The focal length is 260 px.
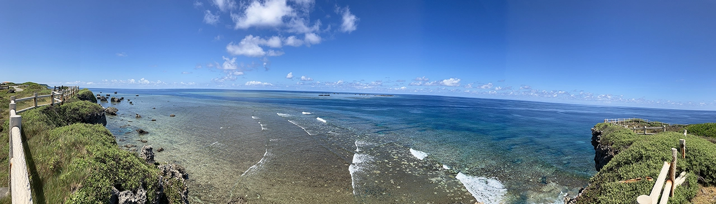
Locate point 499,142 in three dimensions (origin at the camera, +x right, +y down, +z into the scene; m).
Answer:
(18.85, 5.38, 34.41)

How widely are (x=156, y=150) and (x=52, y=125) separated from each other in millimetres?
8984

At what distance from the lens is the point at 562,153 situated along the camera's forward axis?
29.8 m

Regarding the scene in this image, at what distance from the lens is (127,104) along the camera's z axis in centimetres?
7069

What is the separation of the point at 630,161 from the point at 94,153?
22897mm

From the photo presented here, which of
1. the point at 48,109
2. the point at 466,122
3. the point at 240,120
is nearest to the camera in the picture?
the point at 48,109

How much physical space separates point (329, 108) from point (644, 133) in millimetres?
65636

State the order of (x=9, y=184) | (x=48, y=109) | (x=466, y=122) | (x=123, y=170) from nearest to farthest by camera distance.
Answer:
(x=9, y=184) < (x=123, y=170) < (x=48, y=109) < (x=466, y=122)

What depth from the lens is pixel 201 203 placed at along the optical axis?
45.5ft

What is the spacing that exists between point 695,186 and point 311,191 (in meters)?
17.1

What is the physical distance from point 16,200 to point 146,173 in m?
6.52

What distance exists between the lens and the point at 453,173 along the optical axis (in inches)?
798

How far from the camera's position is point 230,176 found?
17547 millimetres

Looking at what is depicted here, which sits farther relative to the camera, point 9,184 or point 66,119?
point 66,119

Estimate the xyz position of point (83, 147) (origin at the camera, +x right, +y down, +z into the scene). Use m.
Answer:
(-10.41, 1.74, 9.76)

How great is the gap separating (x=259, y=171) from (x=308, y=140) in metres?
10.8

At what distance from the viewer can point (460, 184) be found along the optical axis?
18.0 metres

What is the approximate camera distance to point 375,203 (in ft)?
49.2

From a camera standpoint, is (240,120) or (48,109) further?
(240,120)

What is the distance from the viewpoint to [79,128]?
1213 centimetres

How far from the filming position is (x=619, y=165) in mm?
12875

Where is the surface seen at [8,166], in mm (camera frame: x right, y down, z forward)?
(-12262, 2258, 9047)

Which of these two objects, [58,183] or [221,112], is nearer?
[58,183]
